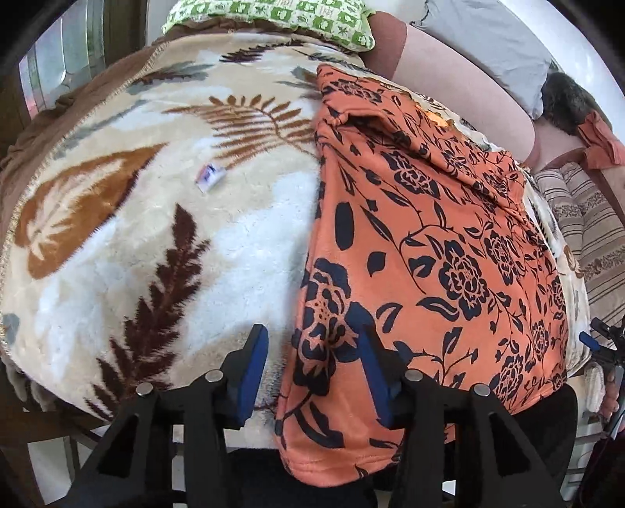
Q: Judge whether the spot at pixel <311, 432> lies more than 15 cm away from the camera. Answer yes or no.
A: No
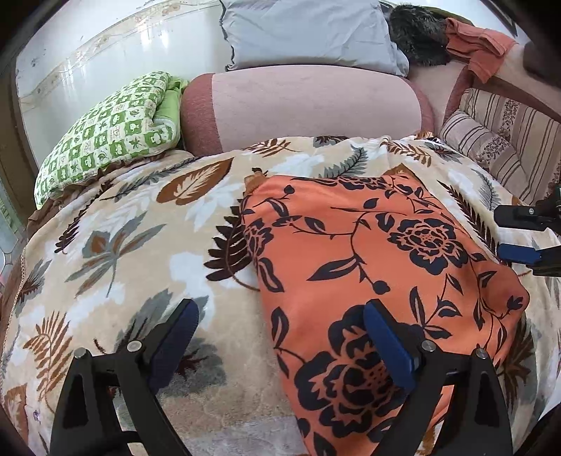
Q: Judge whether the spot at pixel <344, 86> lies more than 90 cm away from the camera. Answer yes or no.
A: No
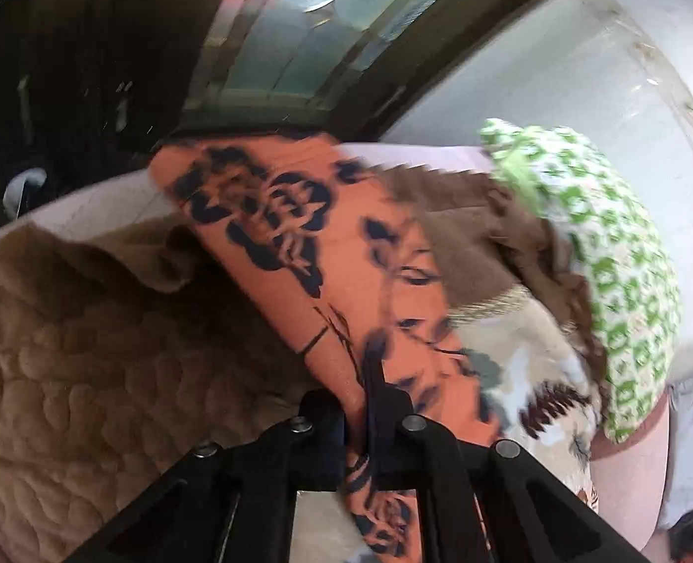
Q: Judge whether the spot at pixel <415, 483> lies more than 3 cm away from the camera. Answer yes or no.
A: Yes
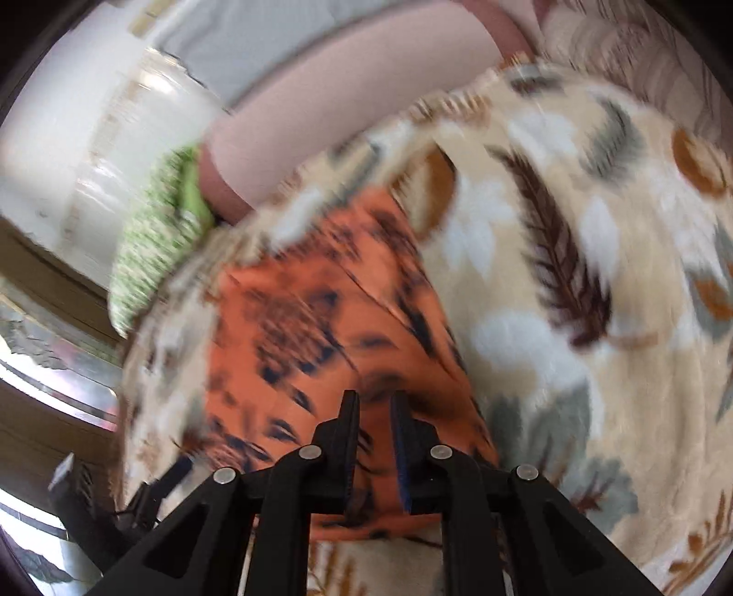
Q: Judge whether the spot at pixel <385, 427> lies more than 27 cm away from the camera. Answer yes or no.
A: No
